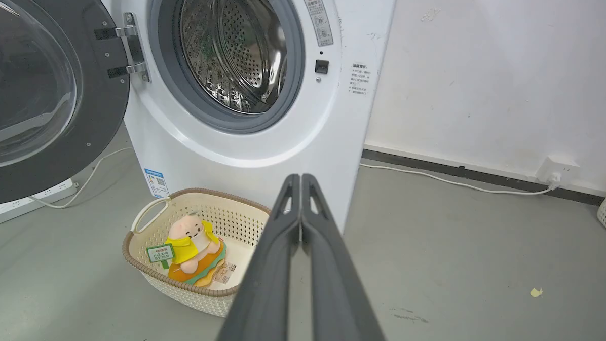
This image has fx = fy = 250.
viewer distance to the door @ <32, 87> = 39cm
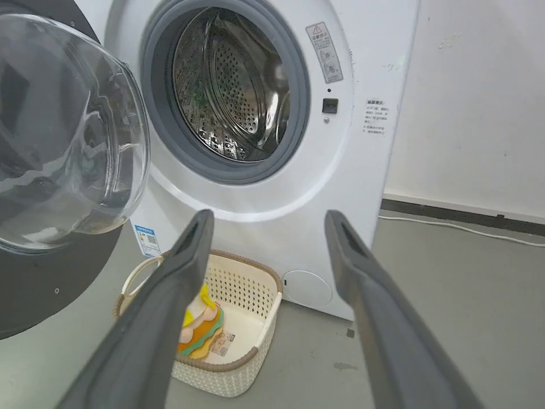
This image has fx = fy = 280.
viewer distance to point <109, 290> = 74cm
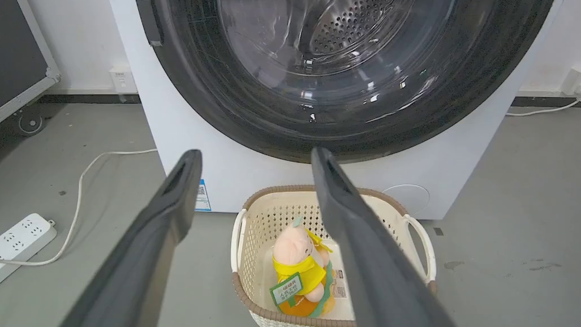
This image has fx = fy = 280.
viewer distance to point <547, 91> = 103cm
